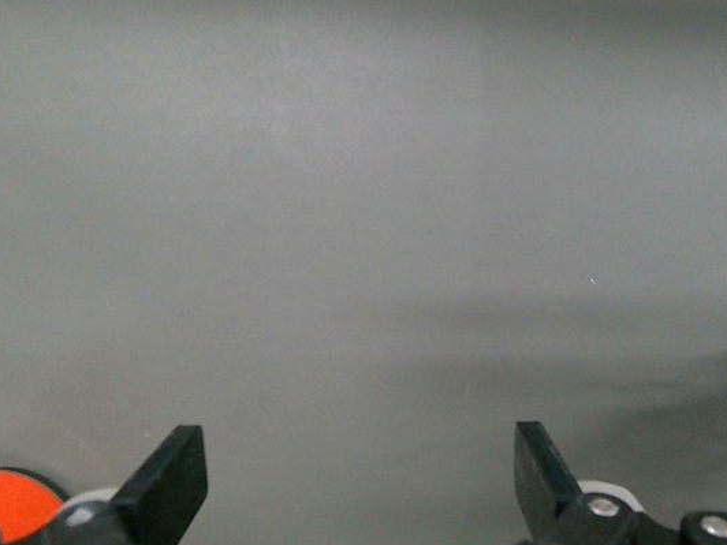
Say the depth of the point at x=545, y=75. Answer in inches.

Its depth is about 21.3 inches.

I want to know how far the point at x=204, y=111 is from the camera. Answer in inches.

Approximately 22.4 inches.

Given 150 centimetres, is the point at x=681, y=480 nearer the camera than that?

Yep.

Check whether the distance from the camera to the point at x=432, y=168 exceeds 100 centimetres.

Nope.

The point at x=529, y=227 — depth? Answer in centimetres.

Its depth is about 57.1 centimetres.

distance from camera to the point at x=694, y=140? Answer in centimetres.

Estimated at 54.3 centimetres.

